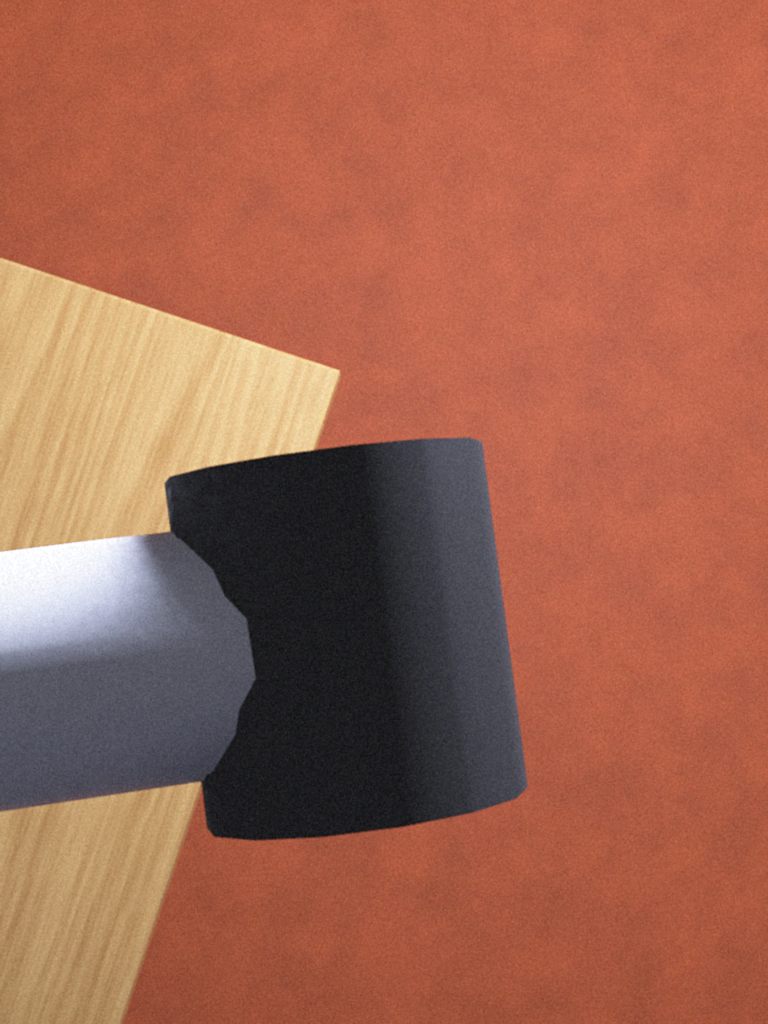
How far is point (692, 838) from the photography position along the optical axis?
1843mm

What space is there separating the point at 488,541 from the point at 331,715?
0.055m

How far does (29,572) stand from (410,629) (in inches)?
3.18

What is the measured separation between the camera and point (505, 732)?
0.343 metres

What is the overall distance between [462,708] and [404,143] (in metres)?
1.616

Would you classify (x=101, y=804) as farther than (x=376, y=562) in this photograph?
Yes

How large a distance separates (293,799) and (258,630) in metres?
0.035

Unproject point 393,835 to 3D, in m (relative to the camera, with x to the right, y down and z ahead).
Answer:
(0.011, 0.371, 1.844)

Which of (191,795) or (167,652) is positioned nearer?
(167,652)

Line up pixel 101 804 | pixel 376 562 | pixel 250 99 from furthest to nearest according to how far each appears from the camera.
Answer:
pixel 250 99 → pixel 101 804 → pixel 376 562

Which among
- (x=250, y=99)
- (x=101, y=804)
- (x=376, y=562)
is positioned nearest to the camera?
(x=376, y=562)

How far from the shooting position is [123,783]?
33.9 cm

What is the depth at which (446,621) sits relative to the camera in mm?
332

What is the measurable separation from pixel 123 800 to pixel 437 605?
0.642 metres

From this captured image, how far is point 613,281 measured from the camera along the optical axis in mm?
1870

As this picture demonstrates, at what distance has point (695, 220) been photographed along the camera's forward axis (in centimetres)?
187.3

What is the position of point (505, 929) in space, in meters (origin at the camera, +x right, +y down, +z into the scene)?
(0.139, 0.477, 1.839)

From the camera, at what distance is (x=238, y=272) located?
1.872 metres

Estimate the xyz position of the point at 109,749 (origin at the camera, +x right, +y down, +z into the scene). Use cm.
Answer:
(-5.6, 4.9, 33.0)

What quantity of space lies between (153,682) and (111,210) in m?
1.619

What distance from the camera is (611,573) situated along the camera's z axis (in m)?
1.856

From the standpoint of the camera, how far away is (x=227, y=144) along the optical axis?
1.879 metres
